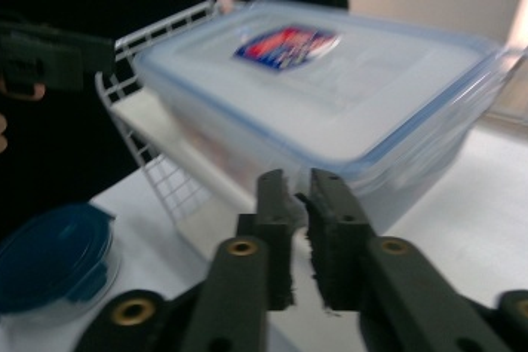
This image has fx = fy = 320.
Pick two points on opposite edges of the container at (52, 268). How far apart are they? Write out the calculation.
Real size ≈ 13.6 cm
Edge pixels: (20, 227), (82, 311)
Size in pixels = sqrt((82 - 20)^2 + (311 - 227)^2) = 104 px
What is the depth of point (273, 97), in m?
0.17
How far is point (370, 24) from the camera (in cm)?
21.0
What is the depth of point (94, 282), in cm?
35.7
